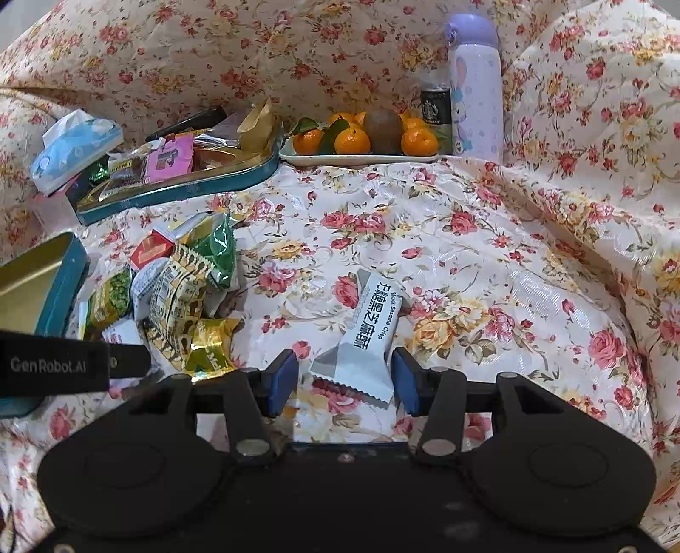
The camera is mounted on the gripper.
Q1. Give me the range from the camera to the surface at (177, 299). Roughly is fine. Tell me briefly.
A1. About 16 cm from the camera.

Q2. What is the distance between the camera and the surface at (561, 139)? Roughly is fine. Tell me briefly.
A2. Approximately 23 cm.

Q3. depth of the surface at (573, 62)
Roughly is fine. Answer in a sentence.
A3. It's roughly 20 cm from the lens.

